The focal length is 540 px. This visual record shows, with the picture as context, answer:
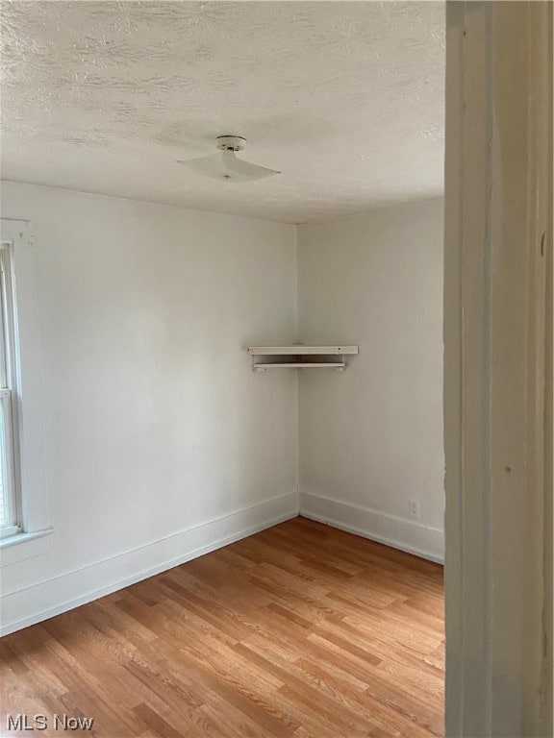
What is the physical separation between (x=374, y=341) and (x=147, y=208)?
1.73 meters

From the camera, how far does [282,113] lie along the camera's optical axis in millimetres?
1796

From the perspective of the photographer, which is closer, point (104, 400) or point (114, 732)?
point (114, 732)

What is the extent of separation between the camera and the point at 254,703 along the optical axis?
2250 millimetres

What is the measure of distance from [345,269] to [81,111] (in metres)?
2.38

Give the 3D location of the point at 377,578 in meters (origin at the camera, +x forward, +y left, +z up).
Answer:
(3.31, -0.62, -1.30)

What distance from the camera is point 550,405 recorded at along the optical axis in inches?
21.5

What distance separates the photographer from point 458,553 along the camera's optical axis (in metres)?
0.61

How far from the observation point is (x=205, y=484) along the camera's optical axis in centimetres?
366

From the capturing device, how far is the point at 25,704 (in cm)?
226

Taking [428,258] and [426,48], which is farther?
[428,258]

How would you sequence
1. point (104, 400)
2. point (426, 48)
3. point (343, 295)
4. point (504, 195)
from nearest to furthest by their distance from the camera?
point (504, 195) < point (426, 48) < point (104, 400) < point (343, 295)

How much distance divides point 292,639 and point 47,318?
208cm

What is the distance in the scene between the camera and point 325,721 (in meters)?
2.14

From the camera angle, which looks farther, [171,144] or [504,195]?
[171,144]

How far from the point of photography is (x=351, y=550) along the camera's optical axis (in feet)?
12.1

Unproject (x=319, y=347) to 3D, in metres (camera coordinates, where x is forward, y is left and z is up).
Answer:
(3.77, -0.30, 0.15)

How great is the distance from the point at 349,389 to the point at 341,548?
111 centimetres

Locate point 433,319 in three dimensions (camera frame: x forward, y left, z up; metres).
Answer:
(3.41, -0.99, 0.32)

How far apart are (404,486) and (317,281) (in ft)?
5.29

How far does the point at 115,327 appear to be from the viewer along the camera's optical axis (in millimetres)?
3107

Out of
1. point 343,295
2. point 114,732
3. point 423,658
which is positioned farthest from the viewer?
point 343,295

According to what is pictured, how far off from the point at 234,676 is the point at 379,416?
1.93m
